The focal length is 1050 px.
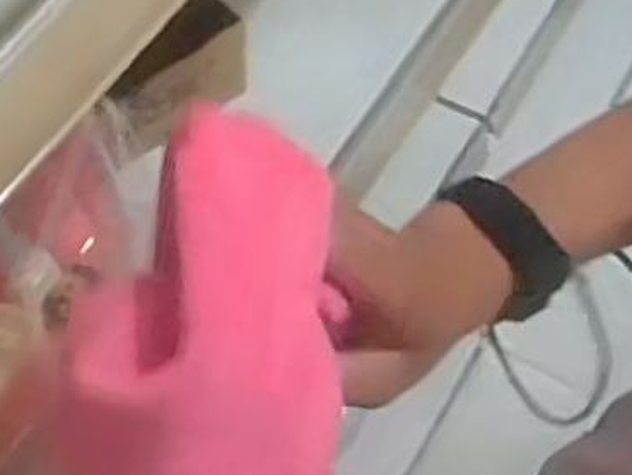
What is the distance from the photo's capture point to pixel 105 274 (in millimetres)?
565

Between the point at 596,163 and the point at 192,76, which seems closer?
the point at 596,163

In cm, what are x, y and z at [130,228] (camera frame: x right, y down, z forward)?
(-10.1, -0.5, 56.8)

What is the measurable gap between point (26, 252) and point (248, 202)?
10.19 inches

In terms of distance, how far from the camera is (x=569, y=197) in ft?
1.688

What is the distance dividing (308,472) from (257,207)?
8.3 centimetres

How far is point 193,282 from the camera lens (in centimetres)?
28.3

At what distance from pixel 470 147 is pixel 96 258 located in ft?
2.597

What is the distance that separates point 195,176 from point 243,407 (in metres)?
0.068

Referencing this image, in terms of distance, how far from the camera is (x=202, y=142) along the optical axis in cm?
31.1

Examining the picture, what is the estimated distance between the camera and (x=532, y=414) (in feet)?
2.730

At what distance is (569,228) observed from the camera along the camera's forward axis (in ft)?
1.680

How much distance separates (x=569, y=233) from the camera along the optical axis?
512mm

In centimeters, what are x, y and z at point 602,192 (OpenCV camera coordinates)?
(13.6, -2.1, 51.3)

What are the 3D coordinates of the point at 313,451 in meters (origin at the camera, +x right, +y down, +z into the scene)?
(-0.001, 0.066, 0.319)

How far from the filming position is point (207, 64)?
0.727 meters

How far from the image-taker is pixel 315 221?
33.8cm

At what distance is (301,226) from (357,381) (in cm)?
9.6
